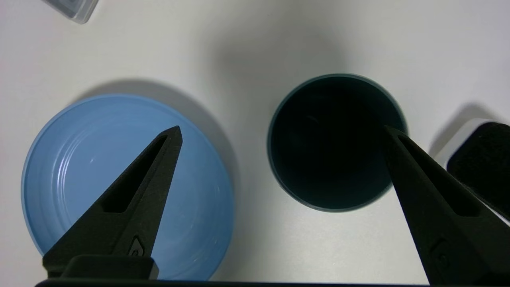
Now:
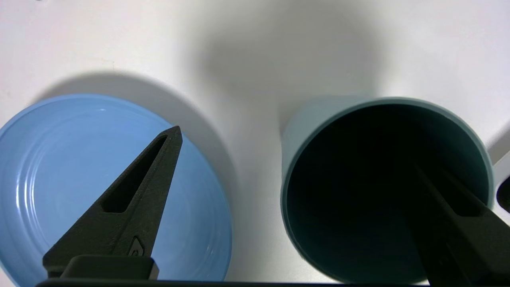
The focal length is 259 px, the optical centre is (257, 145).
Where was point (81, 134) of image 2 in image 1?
[108, 128]
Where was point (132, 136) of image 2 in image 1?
[150, 128]
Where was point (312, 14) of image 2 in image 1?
[295, 29]
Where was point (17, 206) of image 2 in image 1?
[51, 191]
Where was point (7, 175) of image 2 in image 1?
[45, 163]
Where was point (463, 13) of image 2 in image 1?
[411, 27]
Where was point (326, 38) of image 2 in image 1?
[306, 48]
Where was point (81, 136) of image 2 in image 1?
[107, 130]
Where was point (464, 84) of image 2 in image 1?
[417, 82]
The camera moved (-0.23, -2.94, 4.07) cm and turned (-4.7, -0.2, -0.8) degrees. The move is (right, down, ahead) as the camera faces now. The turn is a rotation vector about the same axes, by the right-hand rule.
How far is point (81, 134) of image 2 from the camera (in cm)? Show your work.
Match in image 1: (108, 128)
Lens distortion: small
Without the rotation = (108, 128) rotated by (4.7, 0.2, 0.8) degrees = (108, 104)
Disparity in y = 104 - 134 = -30 px
Pixels from centre = 104 - 145 = -41 px
Depth = (focal length * move down - pixels from centre * move ahead) / disparity = (259 * (-2.94) - (-41) * 4.07) / (-30) = (-761.46 - (-166.87)) / (-30) = -594.59 / (-30) = 19.8 cm
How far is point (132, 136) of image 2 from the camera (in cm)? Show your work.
Match in image 1: (150, 128)
Lens distortion: small
Without the rotation = (150, 128) rotated by (4.7, 0.2, 0.8) degrees = (150, 105)
Disparity in y = 105 - 136 = -31 px
Pixels from centre = 105 - 145 = -40 px
Depth = (focal length * move down - pixels from centre * move ahead) / disparity = (259 * (-2.94) - (-40) * 4.07) / (-31) = (-761.46 - (-162.8)) / (-31) = -598.66 / (-31) = 19.3 cm
